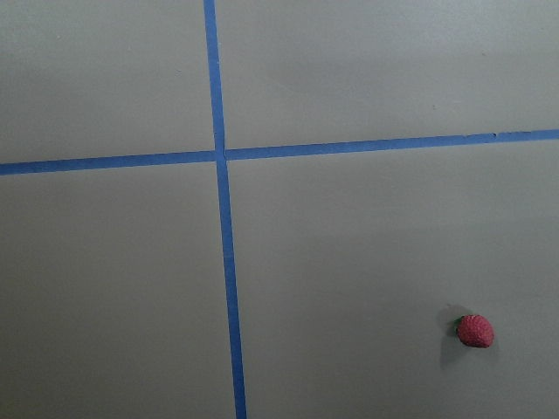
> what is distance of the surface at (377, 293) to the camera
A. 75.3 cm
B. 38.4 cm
B
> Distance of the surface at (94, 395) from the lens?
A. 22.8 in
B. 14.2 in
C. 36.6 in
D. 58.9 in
B
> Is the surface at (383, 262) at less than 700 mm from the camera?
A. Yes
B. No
A
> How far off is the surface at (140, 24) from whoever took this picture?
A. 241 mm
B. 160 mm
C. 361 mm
C
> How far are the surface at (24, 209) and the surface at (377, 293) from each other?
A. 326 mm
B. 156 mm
A
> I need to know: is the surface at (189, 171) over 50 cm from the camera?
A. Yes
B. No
B
